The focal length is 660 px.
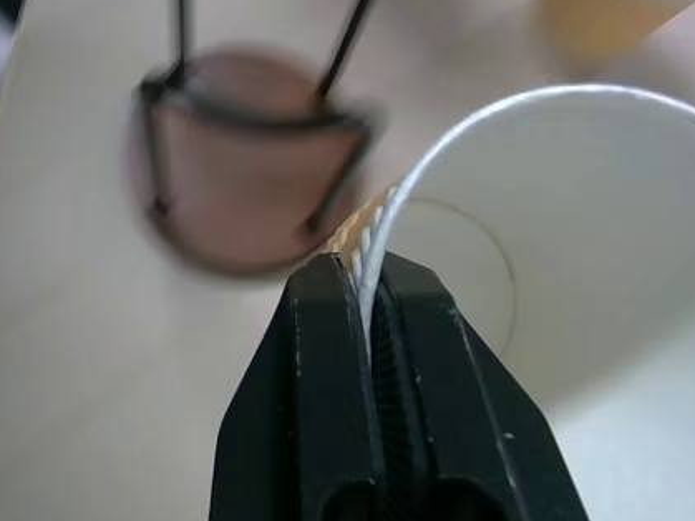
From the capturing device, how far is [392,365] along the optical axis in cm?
7.0

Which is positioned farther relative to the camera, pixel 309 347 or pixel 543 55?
pixel 543 55

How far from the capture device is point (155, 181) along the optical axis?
27.5 cm

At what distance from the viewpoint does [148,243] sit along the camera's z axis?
10.67 inches

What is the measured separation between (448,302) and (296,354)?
19 mm

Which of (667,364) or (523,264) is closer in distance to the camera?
(667,364)

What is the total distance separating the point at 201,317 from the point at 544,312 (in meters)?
0.161

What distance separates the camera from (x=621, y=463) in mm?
117

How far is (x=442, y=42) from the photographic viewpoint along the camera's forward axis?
0.329 m

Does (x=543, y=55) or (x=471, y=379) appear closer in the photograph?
(x=471, y=379)

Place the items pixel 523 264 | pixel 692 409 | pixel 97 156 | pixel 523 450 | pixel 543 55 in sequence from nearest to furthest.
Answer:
pixel 523 450, pixel 692 409, pixel 523 264, pixel 97 156, pixel 543 55

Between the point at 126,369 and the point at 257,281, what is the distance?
0.064 meters

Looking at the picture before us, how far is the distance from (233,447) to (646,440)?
0.263 feet

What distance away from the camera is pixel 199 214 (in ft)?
0.895

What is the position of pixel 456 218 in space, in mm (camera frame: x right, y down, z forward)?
(23, -9, 143)

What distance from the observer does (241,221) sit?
0.276m

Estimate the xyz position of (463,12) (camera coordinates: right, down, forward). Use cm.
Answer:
(6.0, -12.9, 33.7)

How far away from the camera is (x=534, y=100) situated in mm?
83

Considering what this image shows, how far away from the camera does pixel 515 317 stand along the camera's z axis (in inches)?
6.10

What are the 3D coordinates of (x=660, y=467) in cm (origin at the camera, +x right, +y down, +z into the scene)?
(4.9, 3.2, 11.0)

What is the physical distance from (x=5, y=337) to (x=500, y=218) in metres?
0.203

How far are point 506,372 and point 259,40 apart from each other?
0.267 m

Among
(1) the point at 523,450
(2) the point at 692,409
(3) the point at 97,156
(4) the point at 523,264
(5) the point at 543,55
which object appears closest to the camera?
(1) the point at 523,450
